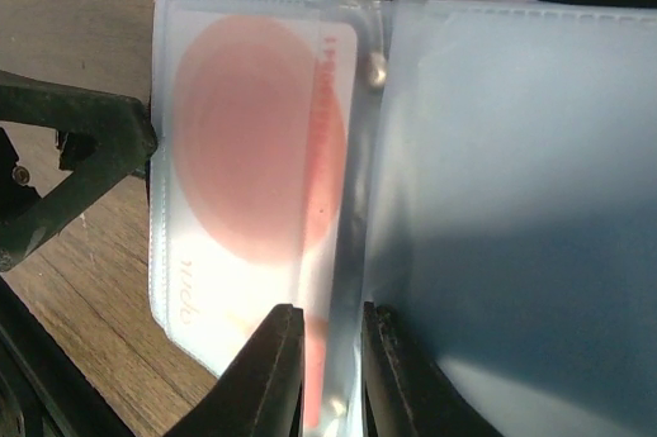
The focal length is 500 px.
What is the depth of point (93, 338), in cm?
21.7
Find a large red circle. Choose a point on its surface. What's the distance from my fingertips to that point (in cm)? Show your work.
Where the fingertips would meet: at (334, 335), depth ~ 9.5 cm
Large red circle: at (268, 204), depth ~ 10.4 cm
Forward = object depth - fingertip depth = 10.4 - 9.5 = 0.9 cm
Right of the fingertips ~ -1.4 cm
Down from the fingertips ~ -2.4 cm
Total distance = sqrt(forward**2 + right**2 + down**2) = sqrt(0.9**2 + (-1.4)**2 + (-2.4)**2) = 2.9 cm
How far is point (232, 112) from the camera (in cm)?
10.7
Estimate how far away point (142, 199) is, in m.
0.166
